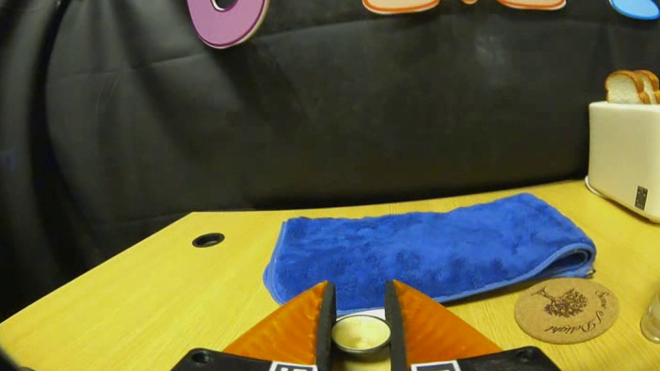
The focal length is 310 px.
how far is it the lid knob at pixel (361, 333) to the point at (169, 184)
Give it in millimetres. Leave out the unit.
595
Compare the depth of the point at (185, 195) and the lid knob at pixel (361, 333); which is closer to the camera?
lid knob at pixel (361, 333)
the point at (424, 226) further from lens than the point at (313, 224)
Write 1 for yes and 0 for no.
0
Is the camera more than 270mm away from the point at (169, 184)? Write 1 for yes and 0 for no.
1
